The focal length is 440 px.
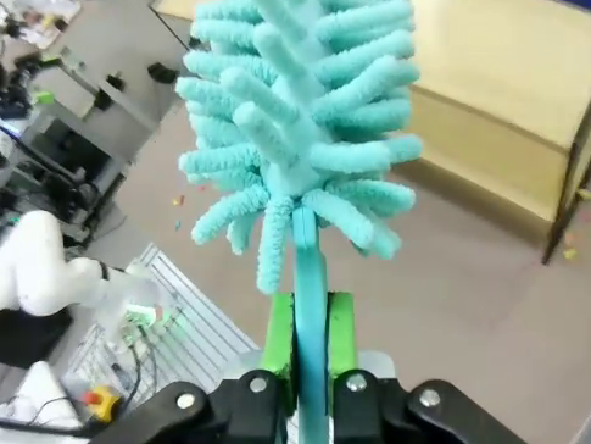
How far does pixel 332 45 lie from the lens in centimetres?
11.7

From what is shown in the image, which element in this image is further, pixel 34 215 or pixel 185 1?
pixel 34 215

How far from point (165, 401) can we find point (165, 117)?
2665mm

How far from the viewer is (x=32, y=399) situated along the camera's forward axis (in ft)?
3.40

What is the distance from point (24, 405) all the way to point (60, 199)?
1591 mm

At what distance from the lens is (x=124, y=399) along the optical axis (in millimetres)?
1027

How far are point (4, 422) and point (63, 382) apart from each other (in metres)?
0.77

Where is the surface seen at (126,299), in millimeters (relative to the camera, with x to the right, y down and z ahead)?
(-418, 193, 1027)

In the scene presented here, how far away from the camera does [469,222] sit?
0.71 meters

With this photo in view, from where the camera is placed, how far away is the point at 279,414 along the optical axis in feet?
0.32

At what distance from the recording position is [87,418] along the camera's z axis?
3.329 ft

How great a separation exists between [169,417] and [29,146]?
2.36 meters

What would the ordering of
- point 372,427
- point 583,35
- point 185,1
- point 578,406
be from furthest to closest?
point 185,1
point 578,406
point 583,35
point 372,427

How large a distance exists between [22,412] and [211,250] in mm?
798

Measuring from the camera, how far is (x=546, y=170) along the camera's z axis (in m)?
0.52

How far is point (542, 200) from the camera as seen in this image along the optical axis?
20.41 inches

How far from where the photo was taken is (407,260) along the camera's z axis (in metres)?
0.74

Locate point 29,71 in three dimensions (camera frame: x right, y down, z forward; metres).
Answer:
(-0.474, -0.265, 0.655)

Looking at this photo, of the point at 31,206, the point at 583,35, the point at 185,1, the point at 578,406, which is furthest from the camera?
the point at 31,206

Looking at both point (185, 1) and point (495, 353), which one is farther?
point (185, 1)

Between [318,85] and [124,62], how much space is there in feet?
11.85

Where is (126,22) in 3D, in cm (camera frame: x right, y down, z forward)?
(-155.1, -181.3, 354.4)

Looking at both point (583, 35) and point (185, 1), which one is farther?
point (185, 1)
